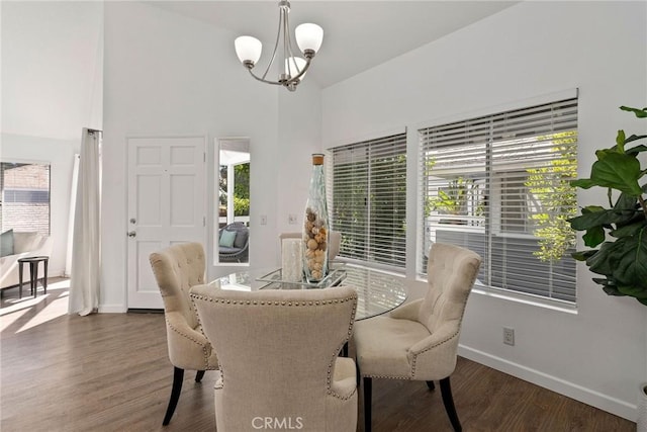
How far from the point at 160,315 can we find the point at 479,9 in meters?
4.26

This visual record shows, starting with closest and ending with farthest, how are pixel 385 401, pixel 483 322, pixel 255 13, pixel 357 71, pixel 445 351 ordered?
1. pixel 445 351
2. pixel 385 401
3. pixel 483 322
4. pixel 255 13
5. pixel 357 71

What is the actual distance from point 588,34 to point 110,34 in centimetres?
445

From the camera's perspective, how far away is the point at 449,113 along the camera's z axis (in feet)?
9.29

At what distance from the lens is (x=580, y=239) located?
2.10 metres

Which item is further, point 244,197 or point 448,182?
point 244,197

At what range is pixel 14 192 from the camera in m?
5.08

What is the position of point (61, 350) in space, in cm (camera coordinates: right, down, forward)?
(-221, 113, 271)

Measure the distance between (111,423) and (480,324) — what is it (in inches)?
103

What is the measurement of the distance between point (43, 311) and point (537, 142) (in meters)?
5.23

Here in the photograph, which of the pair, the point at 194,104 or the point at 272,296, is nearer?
the point at 272,296

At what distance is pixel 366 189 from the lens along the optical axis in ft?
12.4

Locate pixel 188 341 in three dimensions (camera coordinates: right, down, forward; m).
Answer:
(-0.71, 0.66, 1.68)

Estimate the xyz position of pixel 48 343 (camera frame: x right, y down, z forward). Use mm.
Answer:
(-2438, 1127, 2844)

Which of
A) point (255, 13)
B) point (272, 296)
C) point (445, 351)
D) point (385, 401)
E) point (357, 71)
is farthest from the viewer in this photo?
point (357, 71)

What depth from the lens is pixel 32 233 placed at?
15.3 ft

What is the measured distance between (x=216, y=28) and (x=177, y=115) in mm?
1096

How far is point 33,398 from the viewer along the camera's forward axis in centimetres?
204

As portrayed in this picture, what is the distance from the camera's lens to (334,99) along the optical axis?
407 cm

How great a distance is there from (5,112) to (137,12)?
2.94 m

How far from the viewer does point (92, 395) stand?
6.81 ft

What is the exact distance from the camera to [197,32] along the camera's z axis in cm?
371

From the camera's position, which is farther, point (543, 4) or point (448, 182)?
point (448, 182)
